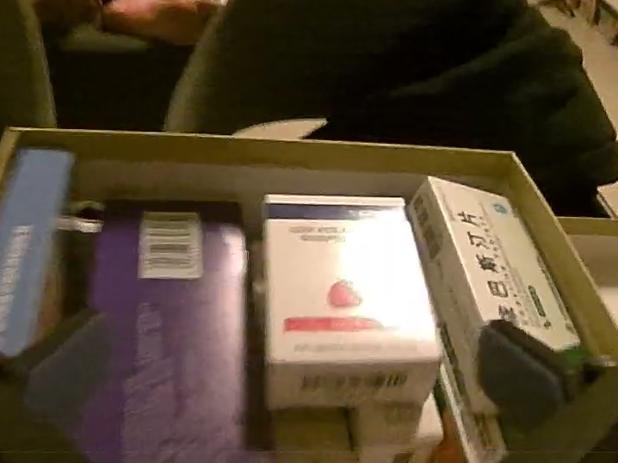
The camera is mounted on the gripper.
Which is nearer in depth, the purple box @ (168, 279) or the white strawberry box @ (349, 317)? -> the white strawberry box
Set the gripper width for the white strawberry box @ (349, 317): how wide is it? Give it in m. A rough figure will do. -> 0.06 m
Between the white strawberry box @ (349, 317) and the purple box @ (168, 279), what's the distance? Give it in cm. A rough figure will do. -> 8 cm
